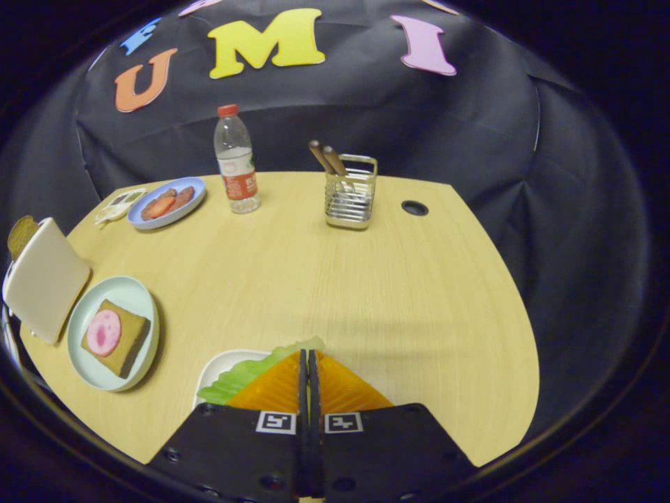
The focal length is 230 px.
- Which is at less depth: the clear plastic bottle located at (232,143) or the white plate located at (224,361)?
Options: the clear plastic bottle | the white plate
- the white plate
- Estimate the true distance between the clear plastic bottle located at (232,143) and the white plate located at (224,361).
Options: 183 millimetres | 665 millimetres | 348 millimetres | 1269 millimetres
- 348 millimetres
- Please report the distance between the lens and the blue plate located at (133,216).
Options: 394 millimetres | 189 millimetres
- 394 millimetres
